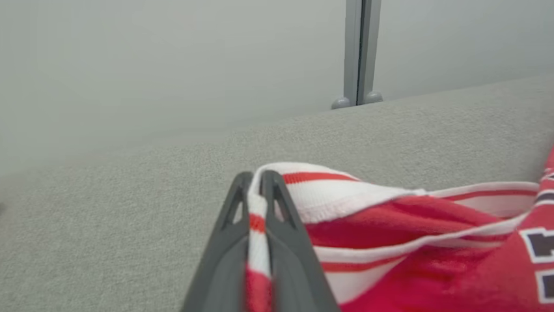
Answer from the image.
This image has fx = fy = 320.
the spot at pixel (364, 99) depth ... 68.5 cm
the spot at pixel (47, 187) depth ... 30.4 cm
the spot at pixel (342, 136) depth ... 31.6 cm
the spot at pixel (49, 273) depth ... 20.6 cm
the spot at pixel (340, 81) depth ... 64.6 cm
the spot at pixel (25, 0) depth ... 48.7 cm
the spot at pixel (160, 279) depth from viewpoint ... 19.2 cm
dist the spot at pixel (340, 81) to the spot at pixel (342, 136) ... 36.0 cm
